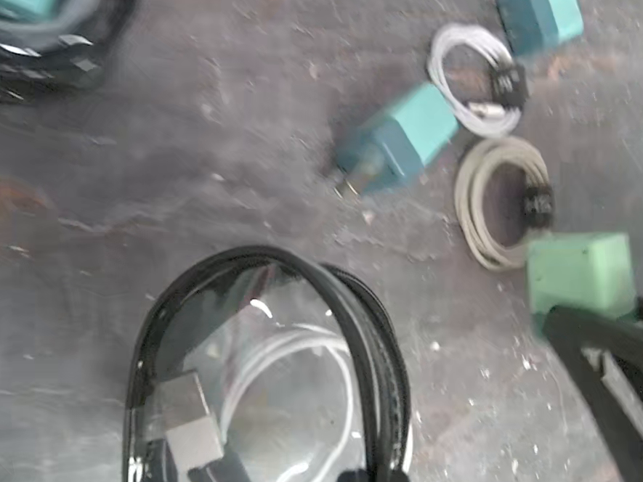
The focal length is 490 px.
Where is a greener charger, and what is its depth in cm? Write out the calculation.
Pixel: (401, 139)
Edge pixels: (337, 184), (450, 109)
Span in the image = √((450 − 337)² + (184 − 109)²) = 136 px
Physical span ≈ 6.4 cm
Depth = focal length × physical span ÷ span in the image = 490 × 6.4 ÷ 136 = 23.1 cm
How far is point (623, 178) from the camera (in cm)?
36.8
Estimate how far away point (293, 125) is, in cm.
23.2
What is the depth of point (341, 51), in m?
0.250
